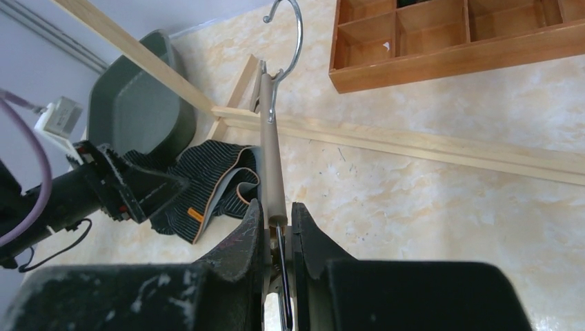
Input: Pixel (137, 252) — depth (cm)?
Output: Depth: 52.9 centimetres.
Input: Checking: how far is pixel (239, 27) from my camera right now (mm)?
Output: That's 644 millimetres.
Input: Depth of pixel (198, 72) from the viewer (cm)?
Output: Its depth is about 65.1 centimetres.
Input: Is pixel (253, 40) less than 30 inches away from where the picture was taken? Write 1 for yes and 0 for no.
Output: 1
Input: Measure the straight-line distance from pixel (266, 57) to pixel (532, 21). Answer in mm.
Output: Approximately 400 millimetres.
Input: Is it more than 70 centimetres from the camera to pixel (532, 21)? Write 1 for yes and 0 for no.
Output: 0
